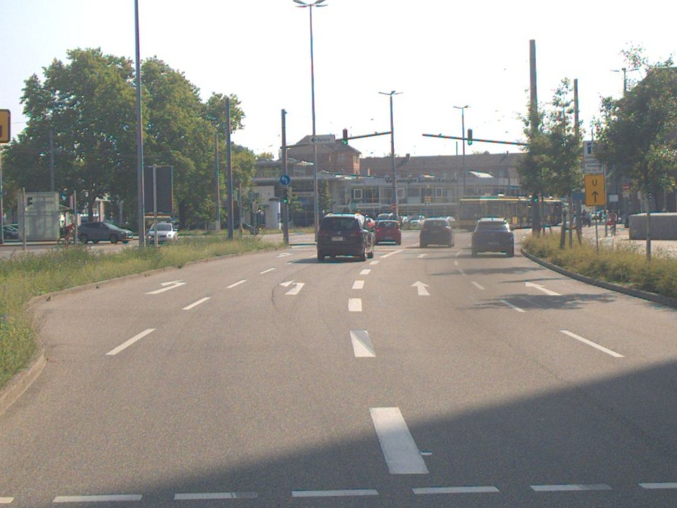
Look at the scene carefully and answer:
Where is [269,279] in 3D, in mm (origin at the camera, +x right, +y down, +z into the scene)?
(-1836, 656, 26374)

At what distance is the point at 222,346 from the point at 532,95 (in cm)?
4483

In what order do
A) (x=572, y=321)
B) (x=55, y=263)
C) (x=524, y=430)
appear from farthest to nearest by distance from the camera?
(x=55, y=263) → (x=572, y=321) → (x=524, y=430)

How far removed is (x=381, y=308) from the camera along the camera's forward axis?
17788 mm

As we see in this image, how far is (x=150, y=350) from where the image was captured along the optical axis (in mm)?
12147

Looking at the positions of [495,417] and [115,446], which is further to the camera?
[495,417]

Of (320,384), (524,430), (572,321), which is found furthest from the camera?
(572,321)

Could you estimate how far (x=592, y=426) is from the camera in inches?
300

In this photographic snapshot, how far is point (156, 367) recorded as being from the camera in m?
10.5

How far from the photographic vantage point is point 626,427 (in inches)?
300

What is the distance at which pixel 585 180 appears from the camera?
29.2m

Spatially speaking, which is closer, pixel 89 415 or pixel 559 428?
pixel 559 428

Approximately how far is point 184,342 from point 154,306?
5.56 meters

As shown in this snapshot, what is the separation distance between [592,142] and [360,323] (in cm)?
1655

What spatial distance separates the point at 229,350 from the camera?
1211 cm

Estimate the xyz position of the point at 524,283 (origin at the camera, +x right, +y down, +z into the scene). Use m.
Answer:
(4.69, 0.71, 25.00)

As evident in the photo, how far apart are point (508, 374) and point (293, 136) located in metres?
45.2

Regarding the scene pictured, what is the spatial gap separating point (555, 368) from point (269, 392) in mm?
3278

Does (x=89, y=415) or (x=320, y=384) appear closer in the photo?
(x=89, y=415)

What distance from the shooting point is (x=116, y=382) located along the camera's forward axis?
9542 mm

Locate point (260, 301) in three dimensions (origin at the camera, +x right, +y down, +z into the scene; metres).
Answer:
(-1.52, 0.88, 19.48)

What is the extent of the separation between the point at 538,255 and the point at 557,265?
20.8 feet

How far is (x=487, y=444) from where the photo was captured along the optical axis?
6979mm
